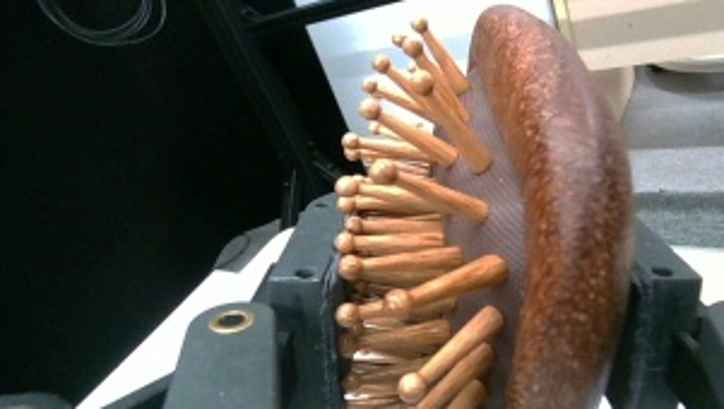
Can you tell if the hairbrush located at x=547, y=224 is more than 0.2 m away from the camera?
=> nope
i need the depth for the surface at x=217, y=99
=> 1.49 m.
Which is closer to the camera if you compare the surface at x=87, y=3 and the surface at x=588, y=121?
=> The surface at x=588, y=121 sits closer.
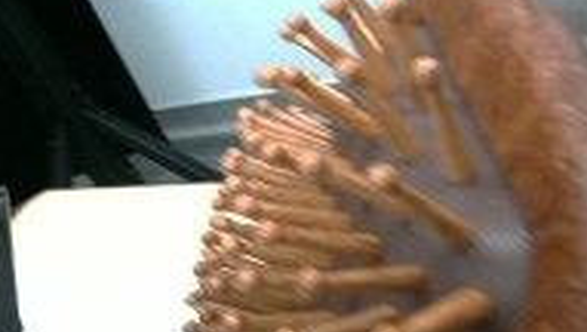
Can you tell if the surface at x=477, y=167 is more than 0.028 m away from the camera?
=> yep
i need the depth for the surface at x=179, y=256
=> 0.42 m.
Which is closer to the camera if you compare the surface at x=428, y=272 and the surface at x=124, y=299?
=> The surface at x=428, y=272 sits closer.
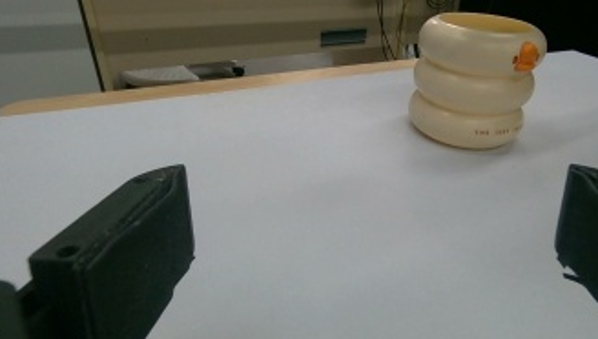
Can you tell if the cup located at x=476, y=79 is more than 0.1 m away from the camera?
=> yep
i need the depth for the surface at x=449, y=252
=> 0.23 m.
Which is closer to the camera if you compare the surface at x=37, y=28 and the surface at x=0, y=323?
=> The surface at x=0, y=323 sits closer.
